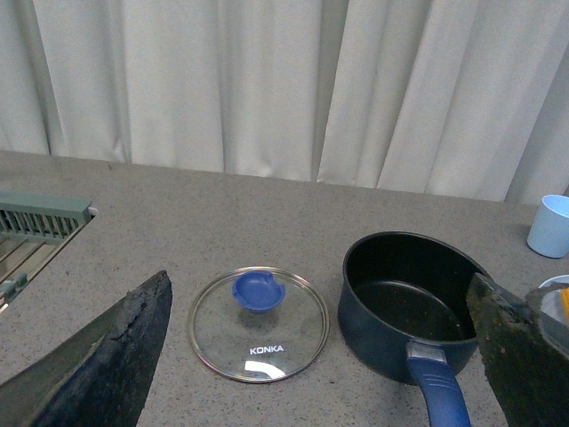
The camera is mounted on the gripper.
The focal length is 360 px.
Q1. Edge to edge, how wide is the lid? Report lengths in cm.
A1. 16.6 cm

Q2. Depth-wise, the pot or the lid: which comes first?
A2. the pot

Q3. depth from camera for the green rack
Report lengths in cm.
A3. 61.6 cm

